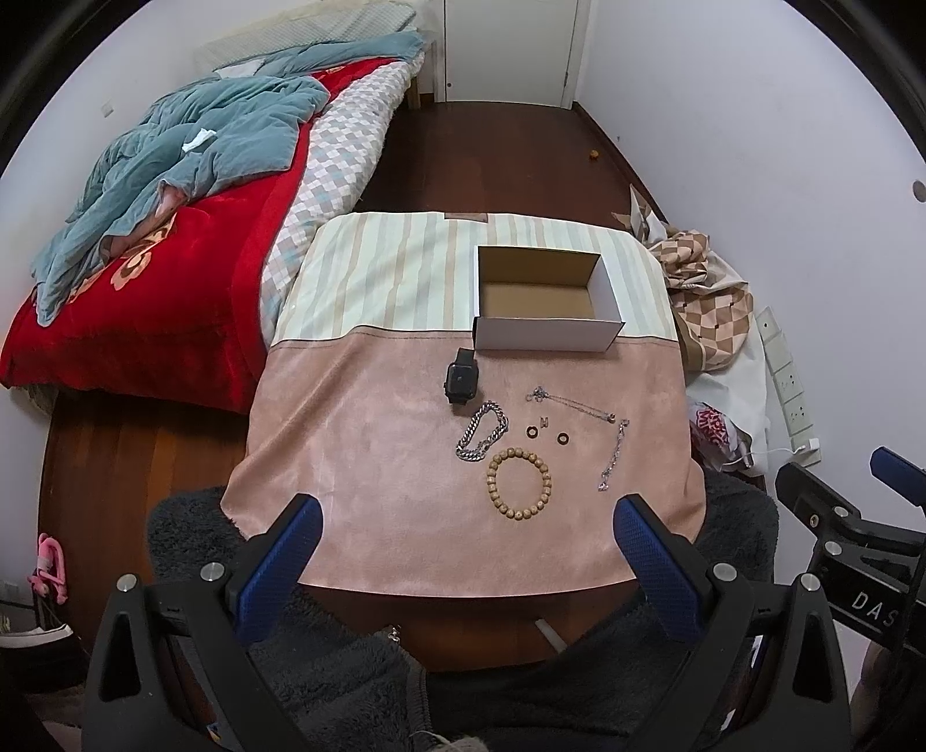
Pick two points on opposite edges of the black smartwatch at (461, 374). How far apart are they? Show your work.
Real size ≈ 6.5 cm
Edge pixels: (459, 404), (463, 348)
Size in the image = √((463 - 459)² + (404 - 348)²) = 56 px
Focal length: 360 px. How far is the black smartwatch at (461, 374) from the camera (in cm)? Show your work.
Distance = focal length × real size / size in the image = 360 × 6.5 / 56 = 41.8 cm
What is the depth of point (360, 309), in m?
0.470
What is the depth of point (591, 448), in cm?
39.9
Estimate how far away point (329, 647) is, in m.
0.269
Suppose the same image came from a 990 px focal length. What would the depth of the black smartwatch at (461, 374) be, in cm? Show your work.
Distance = focal length × real size / size in the image = 990 × 6.5 / 56 = 114.9 cm
